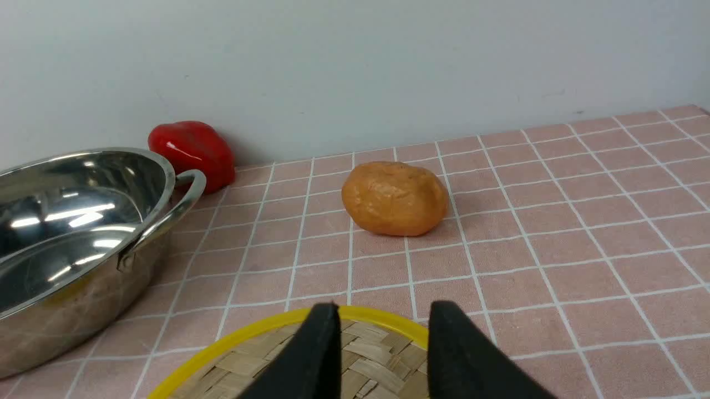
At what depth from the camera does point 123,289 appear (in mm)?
336

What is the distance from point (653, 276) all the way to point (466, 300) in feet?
0.38

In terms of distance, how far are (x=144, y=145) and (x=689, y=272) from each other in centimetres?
49.3

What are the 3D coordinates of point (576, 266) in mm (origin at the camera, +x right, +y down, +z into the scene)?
(139, 39, 335)

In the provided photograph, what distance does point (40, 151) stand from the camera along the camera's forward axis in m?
0.53

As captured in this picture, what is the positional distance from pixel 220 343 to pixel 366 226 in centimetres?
13.3

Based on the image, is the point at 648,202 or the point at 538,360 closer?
the point at 538,360

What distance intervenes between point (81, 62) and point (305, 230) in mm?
275

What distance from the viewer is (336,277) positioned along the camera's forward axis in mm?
354

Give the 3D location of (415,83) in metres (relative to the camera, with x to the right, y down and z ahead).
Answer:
(0.048, -0.120, 0.484)

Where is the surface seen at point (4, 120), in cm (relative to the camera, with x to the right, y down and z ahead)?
(-36.7, -9.0, 51.2)

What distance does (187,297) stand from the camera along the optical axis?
1.179 feet

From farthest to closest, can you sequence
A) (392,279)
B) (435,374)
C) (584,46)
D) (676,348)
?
1. (584,46)
2. (392,279)
3. (676,348)
4. (435,374)

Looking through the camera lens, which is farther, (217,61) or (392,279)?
(217,61)

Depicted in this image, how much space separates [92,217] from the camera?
0.44 metres

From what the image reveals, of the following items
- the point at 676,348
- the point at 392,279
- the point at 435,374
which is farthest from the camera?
the point at 392,279

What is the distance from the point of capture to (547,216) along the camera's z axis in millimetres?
385

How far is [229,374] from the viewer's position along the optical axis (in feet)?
0.95

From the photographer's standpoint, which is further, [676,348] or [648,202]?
[648,202]

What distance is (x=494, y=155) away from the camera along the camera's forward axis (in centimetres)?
47.4

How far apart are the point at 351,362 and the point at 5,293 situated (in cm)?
29.5

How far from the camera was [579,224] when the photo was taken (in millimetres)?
370

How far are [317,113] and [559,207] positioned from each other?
0.25 metres
